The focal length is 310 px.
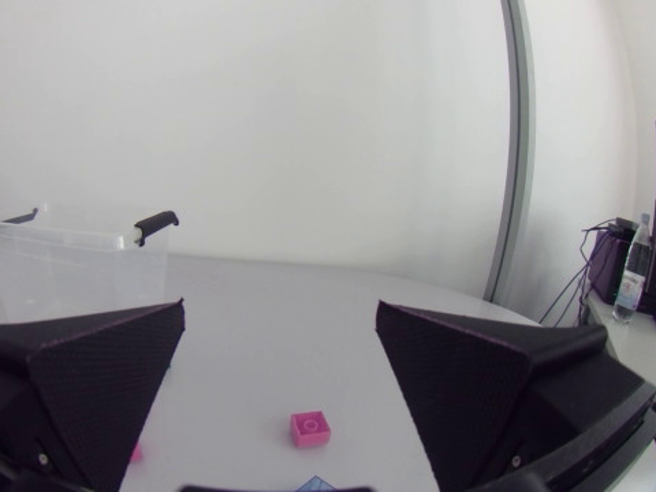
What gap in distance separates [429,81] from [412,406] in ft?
2.90

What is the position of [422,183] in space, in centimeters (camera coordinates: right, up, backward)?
(26.7, 16.8, -82.6)

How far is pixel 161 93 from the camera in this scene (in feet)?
2.13

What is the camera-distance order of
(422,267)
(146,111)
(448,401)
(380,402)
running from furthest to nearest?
1. (422,267)
2. (146,111)
3. (380,402)
4. (448,401)

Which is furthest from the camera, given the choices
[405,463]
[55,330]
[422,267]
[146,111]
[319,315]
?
[422,267]

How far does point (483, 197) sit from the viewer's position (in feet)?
2.85

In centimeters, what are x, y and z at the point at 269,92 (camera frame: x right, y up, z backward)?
(-13.6, 38.4, -69.9)

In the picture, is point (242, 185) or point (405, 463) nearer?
point (405, 463)

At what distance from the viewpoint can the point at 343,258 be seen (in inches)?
33.12

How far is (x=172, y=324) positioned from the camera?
0.09m

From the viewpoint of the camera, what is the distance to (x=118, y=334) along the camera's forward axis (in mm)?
56

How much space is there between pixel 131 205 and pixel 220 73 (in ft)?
1.40

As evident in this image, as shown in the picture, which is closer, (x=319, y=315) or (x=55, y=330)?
(x=55, y=330)

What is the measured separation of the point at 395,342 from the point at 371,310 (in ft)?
1.66

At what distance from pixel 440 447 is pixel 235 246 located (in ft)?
2.53

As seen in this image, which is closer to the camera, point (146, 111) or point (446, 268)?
point (146, 111)

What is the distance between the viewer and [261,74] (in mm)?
683

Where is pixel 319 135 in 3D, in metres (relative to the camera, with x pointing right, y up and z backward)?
(-0.018, 0.276, -0.749)

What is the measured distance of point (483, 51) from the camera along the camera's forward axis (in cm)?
75.4

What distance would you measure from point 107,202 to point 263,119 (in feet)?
1.60

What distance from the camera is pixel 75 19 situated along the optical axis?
512 millimetres

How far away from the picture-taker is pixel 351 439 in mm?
272

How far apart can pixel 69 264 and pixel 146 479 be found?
23.2cm
